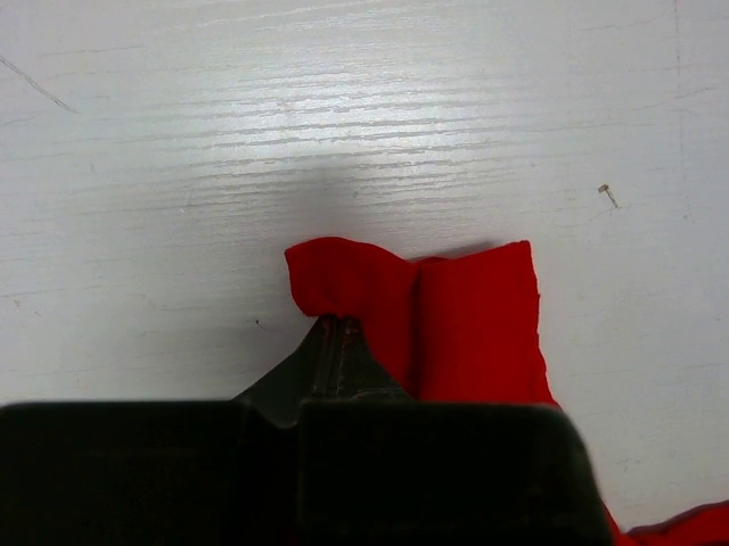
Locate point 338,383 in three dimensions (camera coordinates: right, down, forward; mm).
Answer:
(-3, 21, 89)

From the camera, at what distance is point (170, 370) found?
5.85 inches

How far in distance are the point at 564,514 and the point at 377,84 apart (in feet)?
0.429

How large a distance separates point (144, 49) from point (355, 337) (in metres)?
0.104

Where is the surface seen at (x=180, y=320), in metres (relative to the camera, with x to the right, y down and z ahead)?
(-0.057, 0.014, 0.146)

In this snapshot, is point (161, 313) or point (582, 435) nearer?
point (161, 313)

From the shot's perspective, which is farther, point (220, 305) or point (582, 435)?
point (582, 435)

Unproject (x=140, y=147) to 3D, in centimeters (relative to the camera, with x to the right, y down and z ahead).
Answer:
(-6.5, -3.9, 13.4)

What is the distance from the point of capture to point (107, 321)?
0.472 ft

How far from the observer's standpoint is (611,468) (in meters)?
0.170

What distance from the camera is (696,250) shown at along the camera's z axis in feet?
0.511

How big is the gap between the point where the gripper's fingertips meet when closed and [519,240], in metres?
0.067

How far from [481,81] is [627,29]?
0.162 feet

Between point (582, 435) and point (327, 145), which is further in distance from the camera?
point (582, 435)

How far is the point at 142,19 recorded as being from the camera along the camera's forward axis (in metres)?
0.128

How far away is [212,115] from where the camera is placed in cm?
13.4

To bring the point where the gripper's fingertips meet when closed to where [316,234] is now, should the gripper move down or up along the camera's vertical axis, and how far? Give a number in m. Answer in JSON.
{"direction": "up", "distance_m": 0.030}

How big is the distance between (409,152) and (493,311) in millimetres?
57

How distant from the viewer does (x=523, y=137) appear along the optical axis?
0.143 m

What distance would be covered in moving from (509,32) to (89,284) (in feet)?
0.504

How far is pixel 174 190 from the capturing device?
0.138 m

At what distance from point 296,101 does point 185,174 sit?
0.134ft

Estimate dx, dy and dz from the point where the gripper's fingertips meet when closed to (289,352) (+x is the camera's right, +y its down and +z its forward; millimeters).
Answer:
(-17, 8, 1)

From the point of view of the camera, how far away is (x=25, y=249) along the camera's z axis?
137 millimetres

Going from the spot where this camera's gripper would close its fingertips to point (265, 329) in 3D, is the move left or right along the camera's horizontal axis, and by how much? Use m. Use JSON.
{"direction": "left", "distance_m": 0.024}
